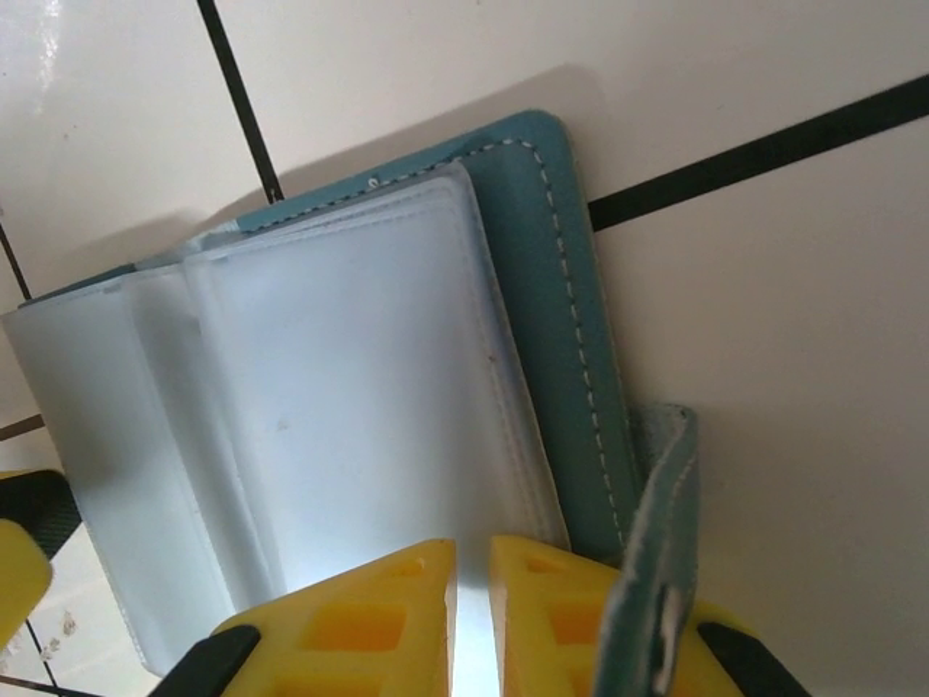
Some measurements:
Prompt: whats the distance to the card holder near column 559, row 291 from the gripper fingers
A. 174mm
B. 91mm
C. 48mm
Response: C

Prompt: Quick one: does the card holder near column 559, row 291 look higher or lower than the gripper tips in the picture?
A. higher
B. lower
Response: A

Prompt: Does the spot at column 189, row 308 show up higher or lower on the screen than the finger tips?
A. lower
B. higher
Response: B

